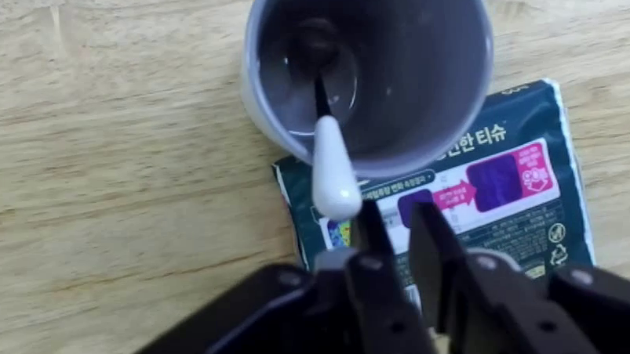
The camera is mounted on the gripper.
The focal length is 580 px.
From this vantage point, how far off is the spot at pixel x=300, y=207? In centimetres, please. It's about 29.3cm away.
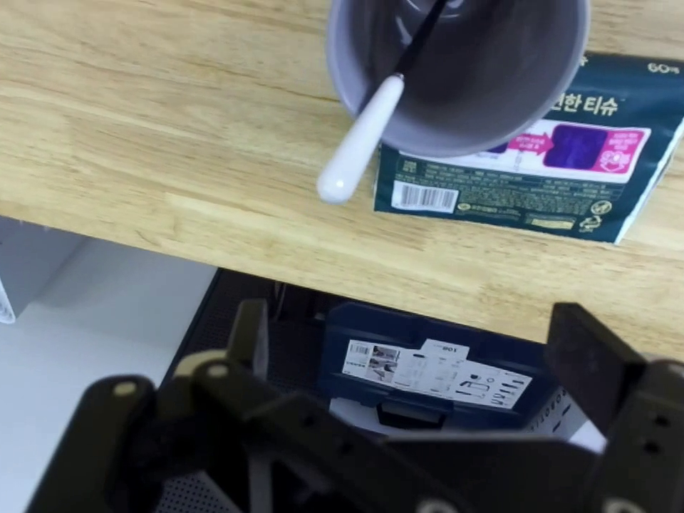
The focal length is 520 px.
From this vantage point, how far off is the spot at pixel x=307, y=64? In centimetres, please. It's about 32.2cm away.
